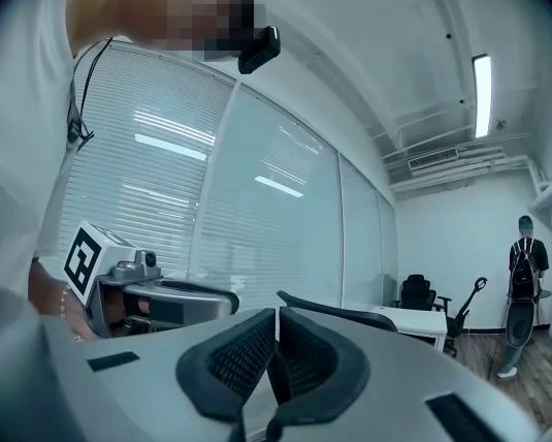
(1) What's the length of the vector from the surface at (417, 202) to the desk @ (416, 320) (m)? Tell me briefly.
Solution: Looks like 2.51 m.
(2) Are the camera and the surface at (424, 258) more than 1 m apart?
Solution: yes
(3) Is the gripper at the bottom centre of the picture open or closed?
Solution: Closed or nearly closed
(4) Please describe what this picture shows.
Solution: The picture shows a wide-angle view of an office-like room with a dark gripper in the foreground, a partly visible person on the left holding a device with a black-and-white marker cube, glass panels with blinds, office chairs, and another person standing on the right.
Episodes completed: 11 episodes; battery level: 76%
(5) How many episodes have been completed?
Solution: 11 episodes
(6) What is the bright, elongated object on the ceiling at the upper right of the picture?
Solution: A ceiling light
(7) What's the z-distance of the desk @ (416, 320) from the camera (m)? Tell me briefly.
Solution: About 0.99 m from the camera.
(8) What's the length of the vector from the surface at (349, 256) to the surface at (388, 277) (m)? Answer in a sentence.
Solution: It comes to 1.36 m.
